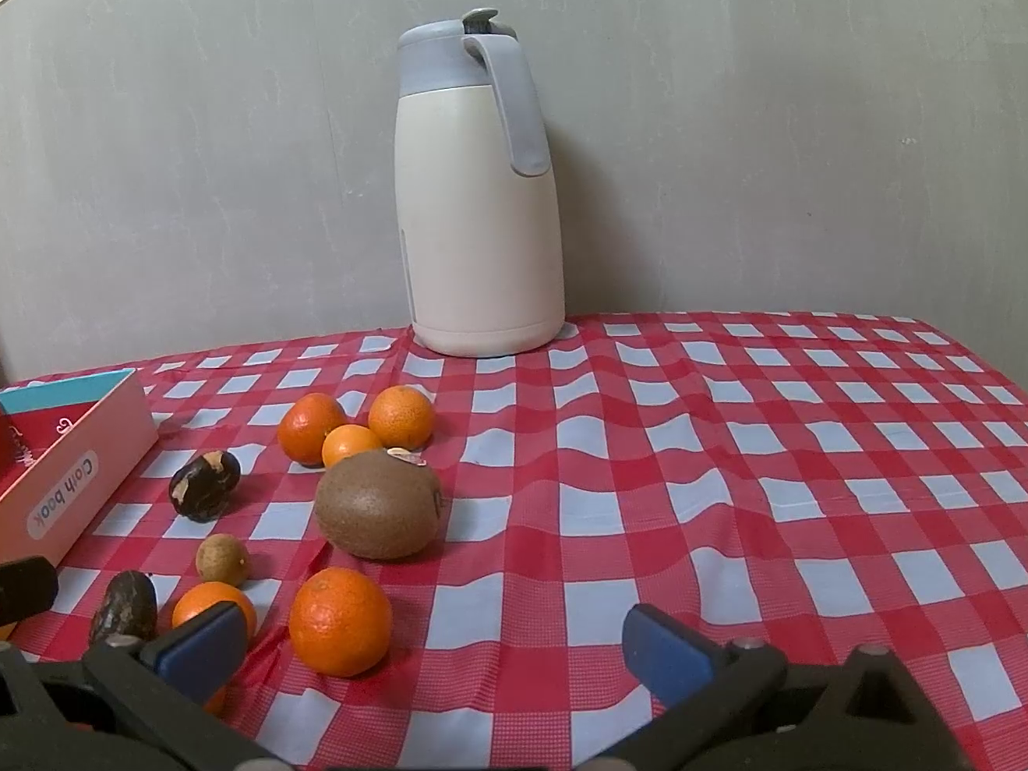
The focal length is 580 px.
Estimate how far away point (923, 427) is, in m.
0.286
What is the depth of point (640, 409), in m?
0.349
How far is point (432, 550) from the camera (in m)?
0.262
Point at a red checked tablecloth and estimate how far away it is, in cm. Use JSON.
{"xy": [801, 487], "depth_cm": 25.9}
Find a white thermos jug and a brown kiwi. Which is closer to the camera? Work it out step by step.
White thermos jug: pixel (478, 191), depth ≈ 38.0 cm
Brown kiwi: pixel (377, 514), depth ≈ 24.1 cm
Depths: 24.1 < 38.0
Answer: brown kiwi
